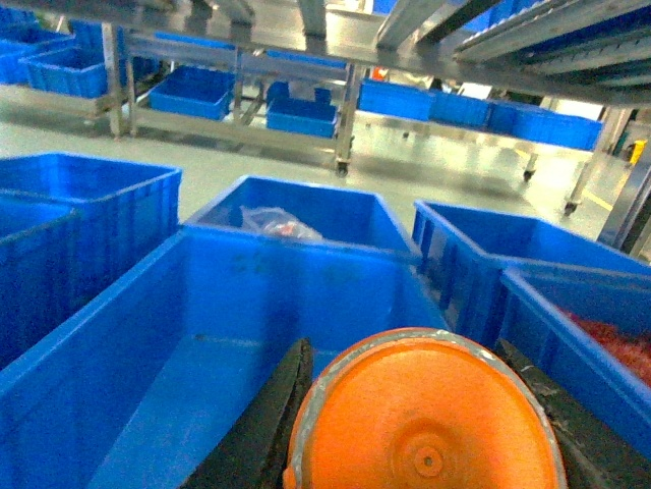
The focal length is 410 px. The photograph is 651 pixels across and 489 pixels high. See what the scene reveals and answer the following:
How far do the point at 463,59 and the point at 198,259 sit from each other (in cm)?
70.1

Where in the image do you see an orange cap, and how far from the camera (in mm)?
[427, 418], 65 mm

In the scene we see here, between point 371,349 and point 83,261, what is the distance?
67.4cm

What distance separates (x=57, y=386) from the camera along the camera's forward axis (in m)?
0.289

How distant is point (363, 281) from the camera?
1.893 feet

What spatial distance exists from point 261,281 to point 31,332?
298 mm

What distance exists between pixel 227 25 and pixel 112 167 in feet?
1.429

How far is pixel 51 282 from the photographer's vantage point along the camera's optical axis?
542mm

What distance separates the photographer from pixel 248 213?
2.825ft

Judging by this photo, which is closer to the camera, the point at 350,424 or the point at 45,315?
the point at 350,424

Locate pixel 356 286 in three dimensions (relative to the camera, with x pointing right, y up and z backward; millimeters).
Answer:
(34, -47, -579)

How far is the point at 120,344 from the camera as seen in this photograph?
0.382 m

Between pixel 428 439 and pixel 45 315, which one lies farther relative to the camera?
pixel 45 315

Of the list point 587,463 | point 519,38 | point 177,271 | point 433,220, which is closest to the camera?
point 587,463

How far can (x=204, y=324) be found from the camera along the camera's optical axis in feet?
1.935

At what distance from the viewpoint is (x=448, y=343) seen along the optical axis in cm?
6.8

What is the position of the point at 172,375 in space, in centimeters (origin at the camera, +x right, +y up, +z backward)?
(-20.4, -15.5, -51.7)

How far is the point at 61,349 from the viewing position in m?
0.287
